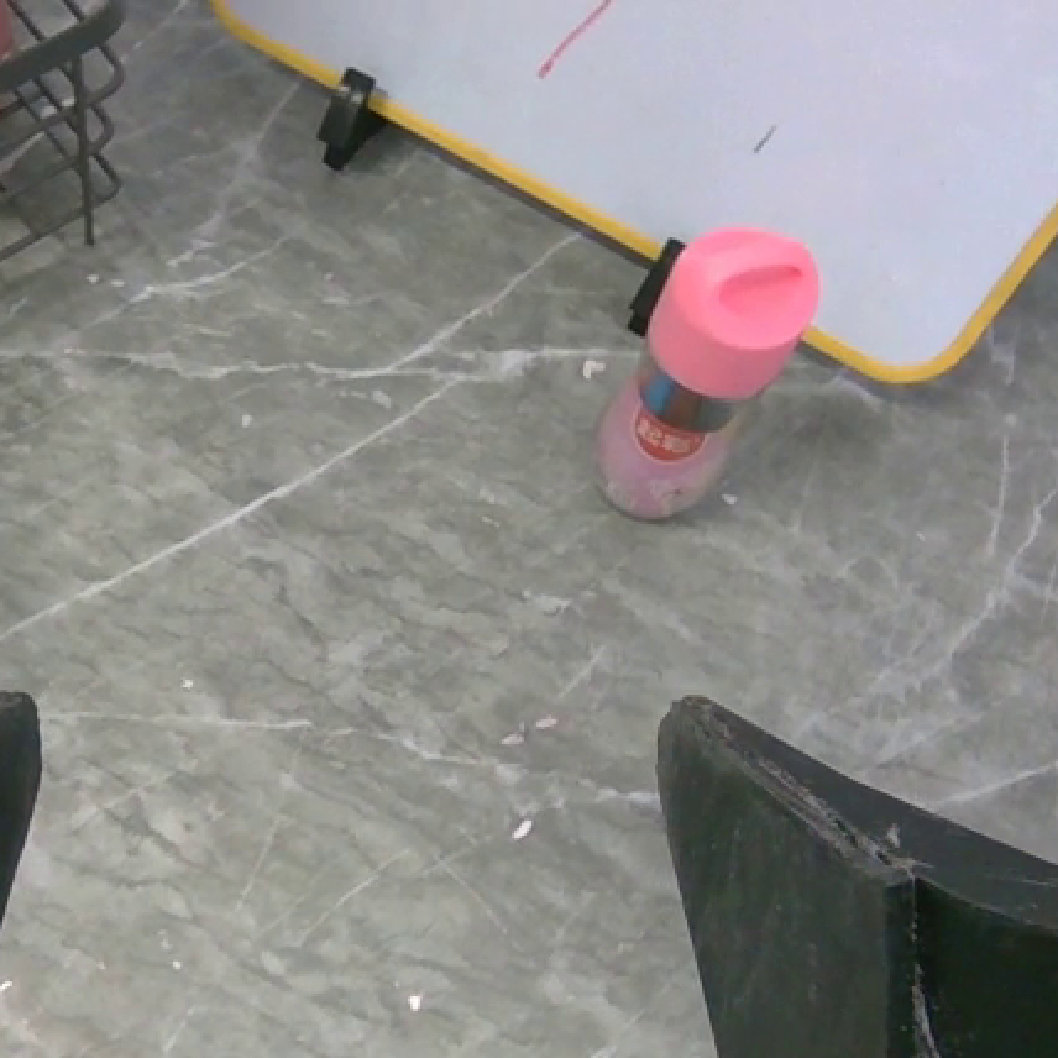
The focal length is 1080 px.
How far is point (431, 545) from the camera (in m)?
0.409
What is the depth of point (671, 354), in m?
0.321
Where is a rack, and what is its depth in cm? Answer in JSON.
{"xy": [30, 184], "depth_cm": 44.0}
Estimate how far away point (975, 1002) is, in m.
0.070
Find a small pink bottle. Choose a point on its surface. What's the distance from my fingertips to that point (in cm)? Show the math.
Where the fingertips would meet: pixel (346, 723), depth ≈ 14.9 cm
Small pink bottle: pixel (735, 310), depth ≈ 30.1 cm
Ahead = object depth − fingertip depth = 30.1 − 14.9 = 15.2 cm
Right of the fingertips ≈ 10.3 cm
Down from the fingertips ≈ -9.7 cm
Straight-line distance = √(ahead² + right² + down²) = √(15.2² + 10.3² + (-9.7)²) = 20.8 cm
